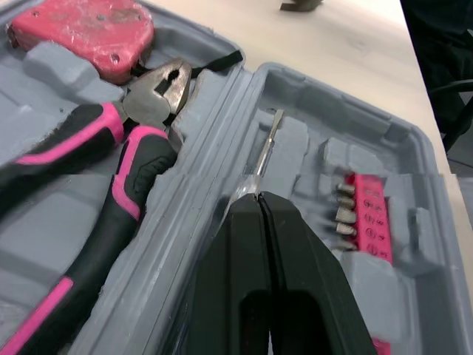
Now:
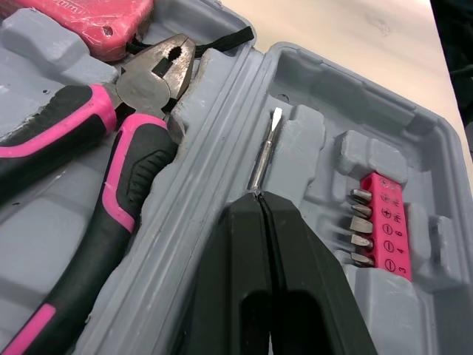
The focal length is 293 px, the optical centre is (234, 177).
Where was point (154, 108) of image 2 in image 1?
[156, 121]
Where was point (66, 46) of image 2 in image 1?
[79, 72]
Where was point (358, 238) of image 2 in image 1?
[343, 227]
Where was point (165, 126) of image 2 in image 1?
[166, 137]
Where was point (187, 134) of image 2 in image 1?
[185, 143]
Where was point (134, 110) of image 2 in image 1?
[138, 124]
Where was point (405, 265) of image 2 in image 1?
[386, 250]
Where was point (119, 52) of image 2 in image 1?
[125, 75]
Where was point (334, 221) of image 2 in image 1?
[321, 213]
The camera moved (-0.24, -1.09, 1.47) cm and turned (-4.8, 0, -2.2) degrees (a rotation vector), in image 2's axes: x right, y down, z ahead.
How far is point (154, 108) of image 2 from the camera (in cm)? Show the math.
Same point in image 1: (156, 121)
Lens distortion: small
Without the rotation = (156, 121) rotated by (4.8, 0, 2.2) degrees = (157, 92)
Disparity in y = 92 - 108 = -16 px
Pixels from centre = 92 - 177 = -85 px
Depth = (focal length × move down - pixels from centre × move ahead) / disparity = (293 × (-1.09) - (-85) × 1.47) / (-16) = (-319.37 - (-124.95)) / (-16) = -194.42 / (-16) = 12.2 cm
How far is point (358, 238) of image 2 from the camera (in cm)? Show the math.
Same point in image 1: (343, 227)
Lens distortion: small
Without the rotation = (343, 227) rotated by (4.8, 0, 2.2) degrees = (340, 206)
Disparity in y = 206 - 238 = -32 px
Pixels from centre = 206 - 177 = 29 px
Depth = (focal length × move down - pixels from centre × move ahead) / disparity = (293 × (-1.09) - 29 × 1.47) / (-32) = (-319.37 - 42.63) / (-32) = -362 / (-32) = 11.3 cm
